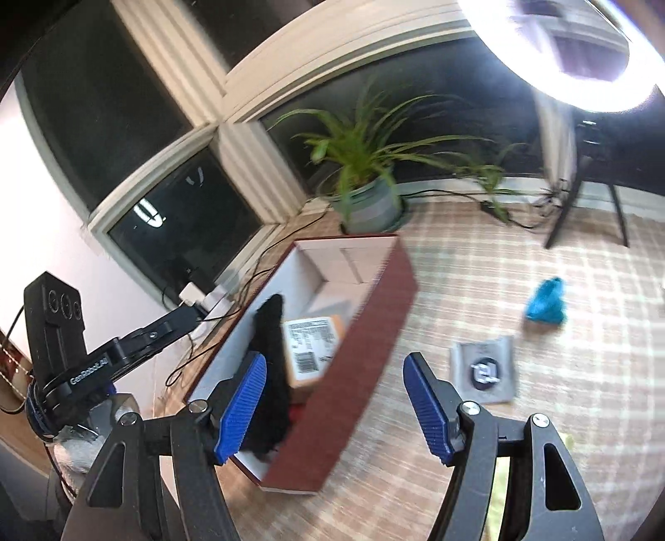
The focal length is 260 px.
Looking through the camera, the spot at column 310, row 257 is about 43.4 centimeters away.
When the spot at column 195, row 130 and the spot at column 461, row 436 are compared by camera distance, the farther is the spot at column 195, row 130.
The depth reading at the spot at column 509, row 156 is 35.8 centimeters.
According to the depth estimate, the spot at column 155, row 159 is 43.3 centimeters from the camera.
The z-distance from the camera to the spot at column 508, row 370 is 21.9 centimeters.
